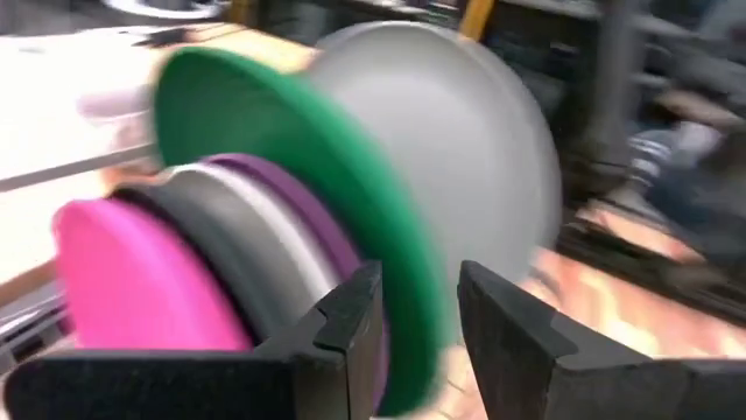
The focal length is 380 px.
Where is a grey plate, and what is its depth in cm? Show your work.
Position in the image: (485, 144)
Edges: (373, 23), (535, 248)
Size in the image = √((535 − 373)² + (248 − 23)²) = 277 px
True size ≈ 20.6 cm
Distance from the camera = focal length × true size ÷ size in the image = 380 × 20.6 ÷ 277 = 28.3 cm
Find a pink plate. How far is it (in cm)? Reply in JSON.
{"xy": [146, 299], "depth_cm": 14.5}
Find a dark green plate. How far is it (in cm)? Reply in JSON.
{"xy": [234, 109], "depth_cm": 19.5}
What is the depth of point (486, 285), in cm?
8.6
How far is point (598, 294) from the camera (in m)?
0.47
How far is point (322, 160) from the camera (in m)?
0.17
